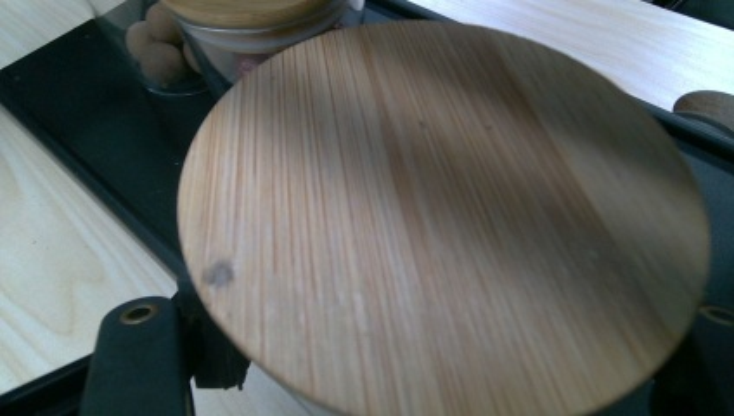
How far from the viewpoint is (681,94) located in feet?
0.692

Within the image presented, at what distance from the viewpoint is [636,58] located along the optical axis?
0.744ft

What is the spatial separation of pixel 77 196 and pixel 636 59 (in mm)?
324

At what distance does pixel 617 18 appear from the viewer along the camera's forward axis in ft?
0.806

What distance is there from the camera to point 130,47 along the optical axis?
0.184 m

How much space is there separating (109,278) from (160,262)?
2.2cm

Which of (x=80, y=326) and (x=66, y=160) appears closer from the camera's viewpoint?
(x=80, y=326)

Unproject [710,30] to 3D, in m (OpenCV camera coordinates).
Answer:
(0.217, -0.112, 0.236)

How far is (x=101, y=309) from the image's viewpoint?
16.0 cm

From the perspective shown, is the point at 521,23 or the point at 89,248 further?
the point at 521,23

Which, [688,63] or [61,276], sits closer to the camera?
[61,276]

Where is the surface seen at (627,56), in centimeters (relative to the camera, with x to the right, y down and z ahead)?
(15.9, -9.2, 22.8)

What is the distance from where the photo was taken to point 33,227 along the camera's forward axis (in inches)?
7.15

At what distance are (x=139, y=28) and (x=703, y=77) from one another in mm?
304

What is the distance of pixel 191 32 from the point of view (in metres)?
0.112

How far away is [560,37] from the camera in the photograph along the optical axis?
0.239 m

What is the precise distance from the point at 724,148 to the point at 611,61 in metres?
0.082

